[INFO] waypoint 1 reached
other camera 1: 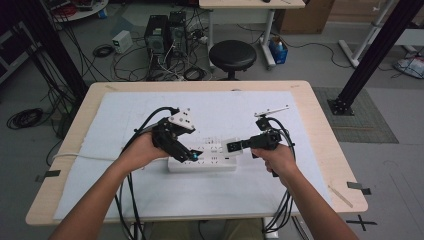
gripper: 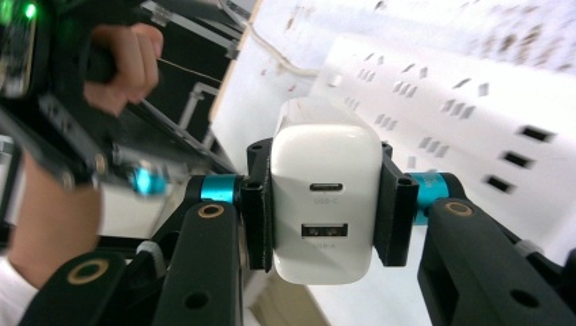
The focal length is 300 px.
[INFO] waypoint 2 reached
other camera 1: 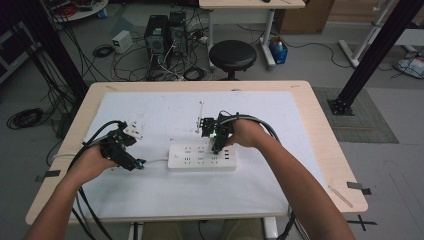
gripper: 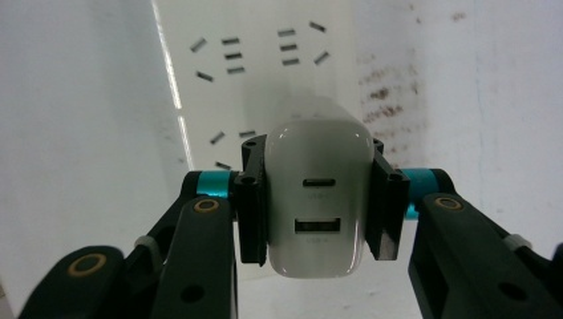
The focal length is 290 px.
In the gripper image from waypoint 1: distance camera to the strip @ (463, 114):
16.6 centimetres
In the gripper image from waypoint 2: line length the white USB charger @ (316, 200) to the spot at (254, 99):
6.3 centimetres
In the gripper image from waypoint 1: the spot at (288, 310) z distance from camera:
45.1 centimetres
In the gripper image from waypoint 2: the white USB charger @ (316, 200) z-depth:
9.1 centimetres
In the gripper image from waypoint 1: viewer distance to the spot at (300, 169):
8.9 centimetres
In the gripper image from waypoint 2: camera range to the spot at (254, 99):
13.4 centimetres
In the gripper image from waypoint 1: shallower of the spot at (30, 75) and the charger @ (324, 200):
The charger @ (324, 200)
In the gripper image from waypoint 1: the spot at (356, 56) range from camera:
24.9 centimetres
